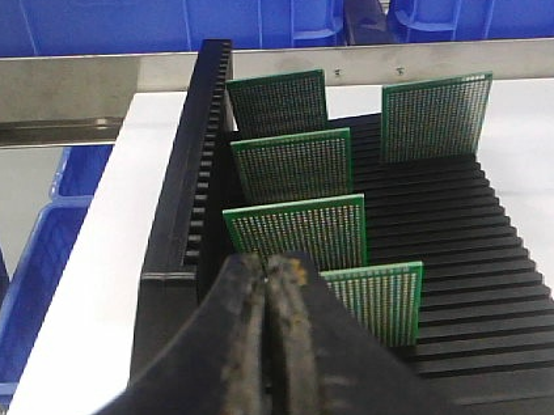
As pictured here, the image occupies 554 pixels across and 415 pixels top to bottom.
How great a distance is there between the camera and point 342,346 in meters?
0.09

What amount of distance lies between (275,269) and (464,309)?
21.1 cm

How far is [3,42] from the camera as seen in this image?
0.56 metres

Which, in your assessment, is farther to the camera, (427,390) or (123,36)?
(123,36)

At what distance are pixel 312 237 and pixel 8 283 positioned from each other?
76.0 cm

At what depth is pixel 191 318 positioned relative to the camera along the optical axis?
0.10m

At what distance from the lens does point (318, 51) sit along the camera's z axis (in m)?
0.57

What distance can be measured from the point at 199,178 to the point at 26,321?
0.67m

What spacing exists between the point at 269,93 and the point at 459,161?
0.13 m

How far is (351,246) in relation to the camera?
304 mm

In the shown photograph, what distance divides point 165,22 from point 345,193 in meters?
0.28

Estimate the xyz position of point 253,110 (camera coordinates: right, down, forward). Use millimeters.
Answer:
(-15, -61, 401)

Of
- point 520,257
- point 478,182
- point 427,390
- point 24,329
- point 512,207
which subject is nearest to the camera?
point 427,390

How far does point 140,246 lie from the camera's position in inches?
15.85

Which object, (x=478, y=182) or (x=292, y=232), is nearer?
(x=292, y=232)

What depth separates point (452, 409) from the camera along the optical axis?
0.235ft

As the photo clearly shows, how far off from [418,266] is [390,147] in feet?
0.53

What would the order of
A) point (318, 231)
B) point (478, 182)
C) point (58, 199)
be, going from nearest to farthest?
point (318, 231), point (478, 182), point (58, 199)

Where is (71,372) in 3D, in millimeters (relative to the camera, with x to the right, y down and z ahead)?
(-101, 81, 325)

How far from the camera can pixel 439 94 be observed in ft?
1.19

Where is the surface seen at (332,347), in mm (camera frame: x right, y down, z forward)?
(7, 18, 87)

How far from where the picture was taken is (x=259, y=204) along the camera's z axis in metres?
0.36

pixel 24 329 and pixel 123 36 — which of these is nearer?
pixel 123 36
